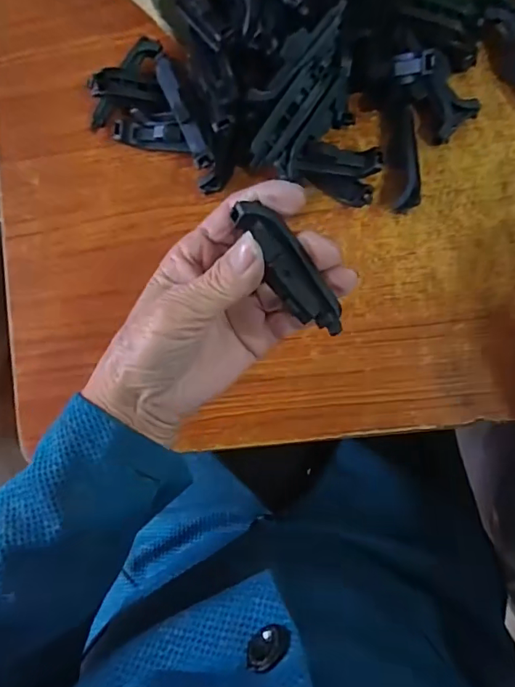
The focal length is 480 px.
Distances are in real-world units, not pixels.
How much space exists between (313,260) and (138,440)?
135 mm

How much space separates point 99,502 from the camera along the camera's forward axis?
0.26 metres

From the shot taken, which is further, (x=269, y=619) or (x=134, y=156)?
(x=134, y=156)

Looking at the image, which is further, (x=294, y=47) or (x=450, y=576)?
(x=450, y=576)

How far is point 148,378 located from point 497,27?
0.32m

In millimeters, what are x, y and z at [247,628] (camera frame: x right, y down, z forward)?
(-5, 137, 232)

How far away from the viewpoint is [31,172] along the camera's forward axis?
14.27 inches

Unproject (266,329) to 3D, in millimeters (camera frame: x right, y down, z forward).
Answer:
(5, -8, 268)

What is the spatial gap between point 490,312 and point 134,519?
0.853 ft

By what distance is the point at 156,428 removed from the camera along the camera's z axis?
26.5cm

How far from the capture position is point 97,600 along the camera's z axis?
0.28 m

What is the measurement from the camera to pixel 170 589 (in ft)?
1.09

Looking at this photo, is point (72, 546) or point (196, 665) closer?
point (196, 665)

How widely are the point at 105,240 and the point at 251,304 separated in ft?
0.50

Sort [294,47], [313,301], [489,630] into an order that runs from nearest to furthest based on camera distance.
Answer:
[313,301]
[294,47]
[489,630]

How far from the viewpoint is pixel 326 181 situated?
1.044 ft

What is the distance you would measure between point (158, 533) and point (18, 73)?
1.245ft

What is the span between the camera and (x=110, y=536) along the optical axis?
27.2 cm

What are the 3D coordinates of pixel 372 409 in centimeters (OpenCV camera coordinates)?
(7.8, 4.5, 32.8)

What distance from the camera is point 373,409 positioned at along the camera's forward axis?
327 mm

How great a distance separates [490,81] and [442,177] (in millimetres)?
71

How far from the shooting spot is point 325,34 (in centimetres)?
28.8

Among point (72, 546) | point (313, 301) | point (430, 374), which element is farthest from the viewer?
point (430, 374)
